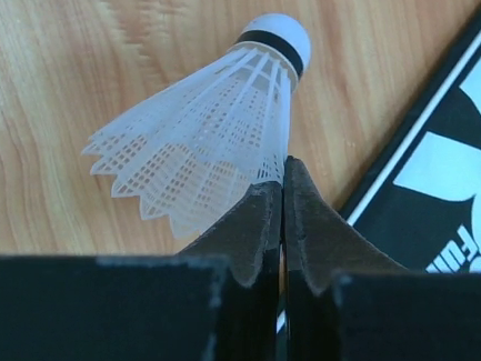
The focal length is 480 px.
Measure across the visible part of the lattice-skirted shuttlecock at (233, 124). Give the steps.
Physical span ≈ 7.9 cm
Opposite edges: (132, 196), (300, 77)
Span in the image = √((300 − 132)² + (196 − 77)²) = 206 px
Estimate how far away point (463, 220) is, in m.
0.236
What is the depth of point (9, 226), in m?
0.173
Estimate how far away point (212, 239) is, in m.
0.088
